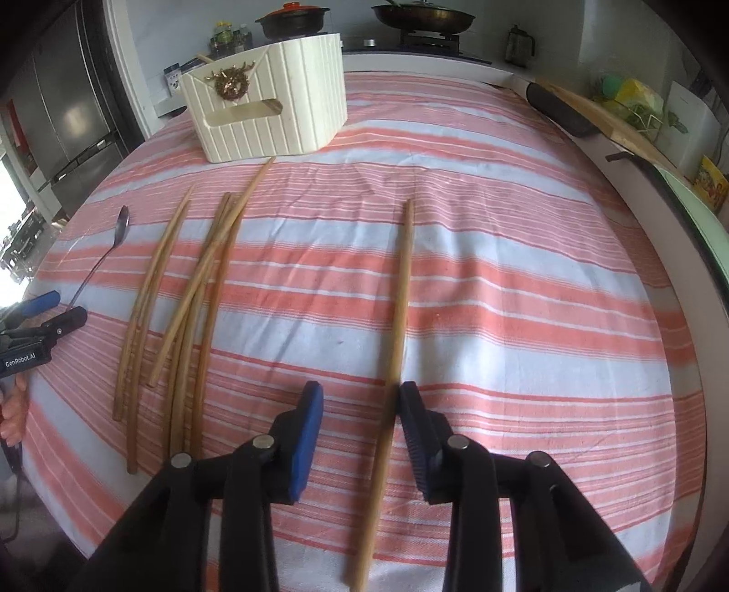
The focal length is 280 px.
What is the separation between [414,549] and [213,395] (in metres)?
0.12

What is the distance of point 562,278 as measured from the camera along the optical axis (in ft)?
0.50

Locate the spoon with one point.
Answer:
[121, 226]

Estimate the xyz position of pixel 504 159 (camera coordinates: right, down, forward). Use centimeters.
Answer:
(15.0, -16.0, 22.8)

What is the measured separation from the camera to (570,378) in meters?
0.12

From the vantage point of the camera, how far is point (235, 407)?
122 millimetres

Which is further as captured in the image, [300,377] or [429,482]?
[300,377]

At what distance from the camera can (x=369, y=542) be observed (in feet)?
0.28

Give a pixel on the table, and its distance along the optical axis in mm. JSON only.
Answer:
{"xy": [501, 227], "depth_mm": 174}

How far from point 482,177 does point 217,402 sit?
258mm

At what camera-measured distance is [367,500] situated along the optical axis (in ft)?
0.32

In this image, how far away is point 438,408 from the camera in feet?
0.39

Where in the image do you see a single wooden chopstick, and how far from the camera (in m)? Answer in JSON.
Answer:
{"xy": [401, 296], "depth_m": 0.151}

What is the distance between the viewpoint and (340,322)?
0.14 m

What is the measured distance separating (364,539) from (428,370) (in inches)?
3.29

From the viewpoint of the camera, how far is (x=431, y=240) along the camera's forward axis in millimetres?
170

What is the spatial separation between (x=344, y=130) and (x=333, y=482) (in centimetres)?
32.3

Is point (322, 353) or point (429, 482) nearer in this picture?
point (429, 482)

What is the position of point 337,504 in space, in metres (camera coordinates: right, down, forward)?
(-0.009, 0.080, 0.098)

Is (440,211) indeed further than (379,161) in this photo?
No
